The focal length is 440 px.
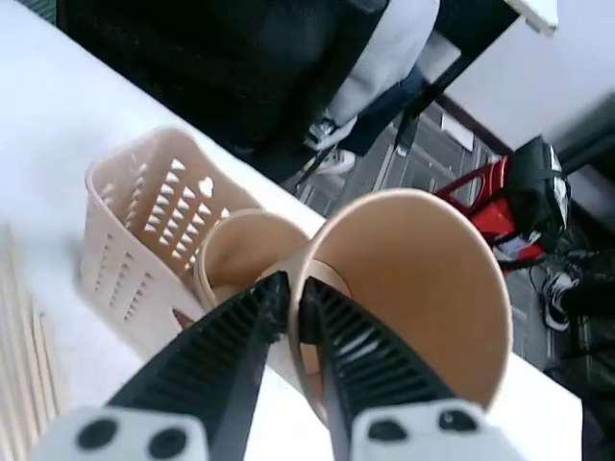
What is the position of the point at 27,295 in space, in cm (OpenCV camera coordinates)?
(-21.0, 5.4, 33.5)

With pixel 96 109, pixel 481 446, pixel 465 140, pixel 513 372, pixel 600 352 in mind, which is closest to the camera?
pixel 481 446

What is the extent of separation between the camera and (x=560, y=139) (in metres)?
2.07

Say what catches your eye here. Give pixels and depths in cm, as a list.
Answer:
- basket (134,222): 33.8 cm

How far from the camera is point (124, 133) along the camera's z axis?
0.45m

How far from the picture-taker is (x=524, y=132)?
2.11m

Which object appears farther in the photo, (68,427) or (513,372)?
(513,372)

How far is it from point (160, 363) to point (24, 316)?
0.962ft

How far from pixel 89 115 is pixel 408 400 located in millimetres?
444

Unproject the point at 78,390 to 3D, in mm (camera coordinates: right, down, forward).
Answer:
(-164, 122, 321)

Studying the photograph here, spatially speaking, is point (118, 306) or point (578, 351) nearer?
point (118, 306)

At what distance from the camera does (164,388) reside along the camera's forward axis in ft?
0.29

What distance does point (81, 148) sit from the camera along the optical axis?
0.41 meters

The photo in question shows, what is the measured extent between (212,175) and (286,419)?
228 mm

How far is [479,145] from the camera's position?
7.328ft

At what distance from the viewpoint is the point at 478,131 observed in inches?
87.11

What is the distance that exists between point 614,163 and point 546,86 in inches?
17.55

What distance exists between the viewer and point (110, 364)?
1.110ft
